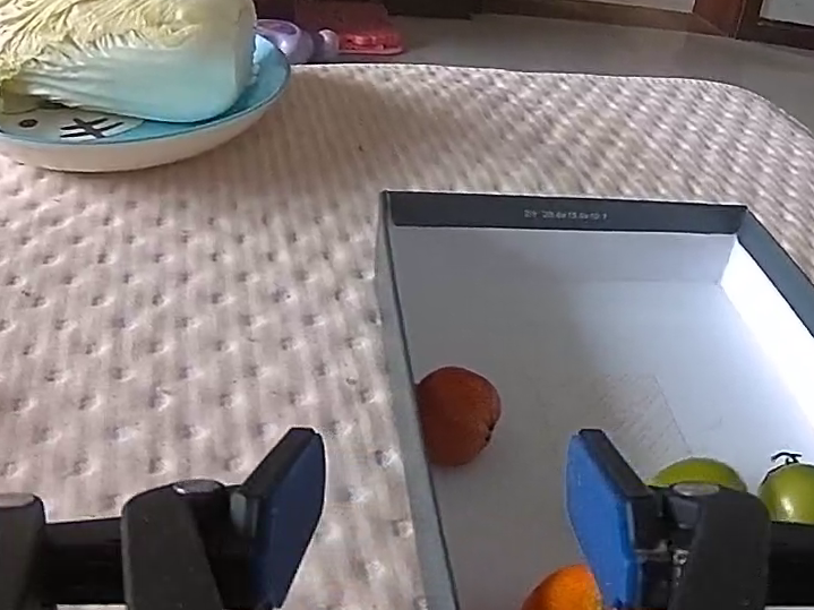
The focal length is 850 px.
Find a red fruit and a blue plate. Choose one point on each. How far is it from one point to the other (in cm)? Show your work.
Red fruit: at (459, 407), depth: about 26.2 cm
Blue plate: at (112, 146), depth: about 36.8 cm
Difference across the image: about 18.5 cm
Depth difference = 36.8 - 26.2 = 10.6 cm
Distance = sqrt(difference across the image^2 + depth difference^2) = sqrt(18.5^2 + 10.6^2) = 21.3 cm
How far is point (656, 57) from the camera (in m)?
2.34
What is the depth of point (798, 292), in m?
0.33
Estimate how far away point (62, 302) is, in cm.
31.4
